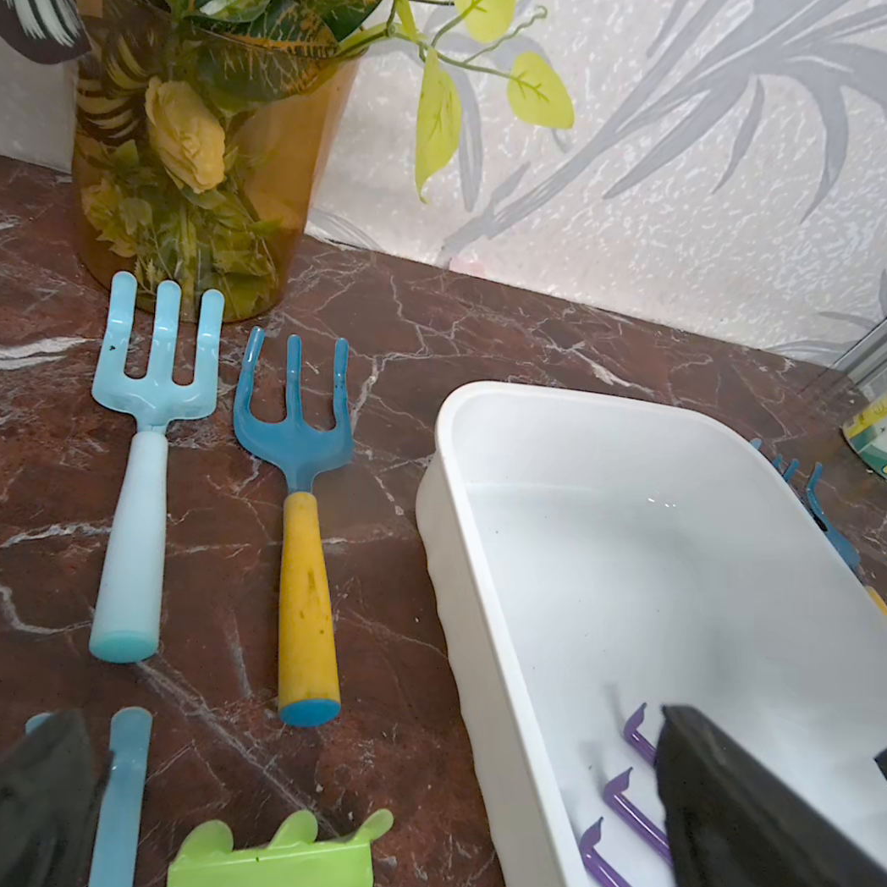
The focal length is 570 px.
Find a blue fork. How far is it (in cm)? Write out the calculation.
Location: (299, 449)
Edge pixels: (289, 338), (306, 725)
Size in pixels = √((306 − 289)² + (725 − 338)²) = 387 px
True size ≈ 21.2 cm
Depth = focal length × true size ÷ size in pixels = 570 × 21.2 ÷ 387 = 31.2 cm
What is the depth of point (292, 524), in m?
0.282
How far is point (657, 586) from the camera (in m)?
0.360
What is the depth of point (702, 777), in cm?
8.0
